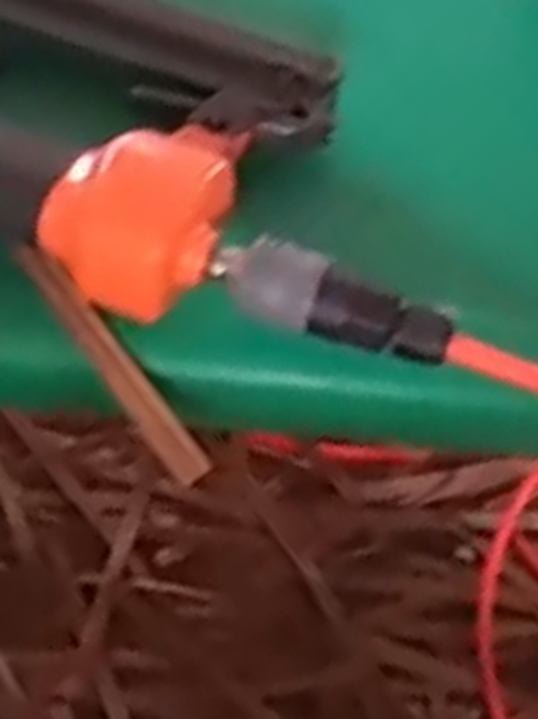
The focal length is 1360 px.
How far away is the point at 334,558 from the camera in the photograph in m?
1.007

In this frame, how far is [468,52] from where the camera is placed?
0.629 m

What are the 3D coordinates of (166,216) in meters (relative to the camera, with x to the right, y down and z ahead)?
(-0.035, -0.049, 0.458)

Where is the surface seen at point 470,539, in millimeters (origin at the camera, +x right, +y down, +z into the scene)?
(148, 132, 1014)

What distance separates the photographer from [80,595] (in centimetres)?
99.9

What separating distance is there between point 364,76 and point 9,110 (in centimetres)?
20.2

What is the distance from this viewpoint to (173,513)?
1.026 meters

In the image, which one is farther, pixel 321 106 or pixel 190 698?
pixel 190 698

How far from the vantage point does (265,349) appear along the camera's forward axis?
1.641ft

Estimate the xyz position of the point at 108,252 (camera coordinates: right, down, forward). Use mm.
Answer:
(-54, -36, 456)

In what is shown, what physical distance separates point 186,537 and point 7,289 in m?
0.527

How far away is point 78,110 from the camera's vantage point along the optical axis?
522 millimetres

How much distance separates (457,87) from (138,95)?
18.5 centimetres

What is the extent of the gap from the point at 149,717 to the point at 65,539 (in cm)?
15.0

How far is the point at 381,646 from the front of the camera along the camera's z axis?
3.183ft

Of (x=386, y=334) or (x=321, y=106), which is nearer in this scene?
(x=386, y=334)

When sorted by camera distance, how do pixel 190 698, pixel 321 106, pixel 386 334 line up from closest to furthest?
pixel 386 334, pixel 321 106, pixel 190 698

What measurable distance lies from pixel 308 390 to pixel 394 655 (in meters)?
0.513

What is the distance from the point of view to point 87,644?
974mm

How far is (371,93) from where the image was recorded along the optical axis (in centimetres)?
65.2

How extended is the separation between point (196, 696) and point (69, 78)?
54.6 centimetres

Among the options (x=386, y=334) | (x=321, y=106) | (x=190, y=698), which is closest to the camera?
(x=386, y=334)
